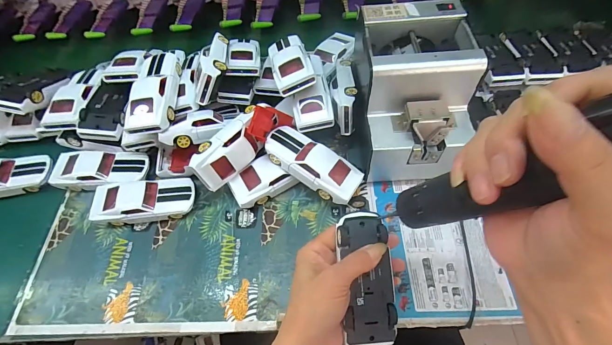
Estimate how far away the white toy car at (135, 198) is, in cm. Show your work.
Endpoints: (90, 206), (195, 198)
Physical size ≈ 13.8 cm
Size in the image = √((195 - 90)² + (206 - 198)²) = 105 px
Focal length ≈ 310 px
Depth = focal length · physical size / size in the image = 310 · 13.8 / 105 = 40.7 cm
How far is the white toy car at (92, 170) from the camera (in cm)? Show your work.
Endpoints: (52, 170), (148, 170)
Physical size ≈ 13.5 cm
Size in the image = 148 - 52 = 96 px
Depth = focal length · physical size / size in the image = 310 · 13.5 / 96 = 43.6 cm
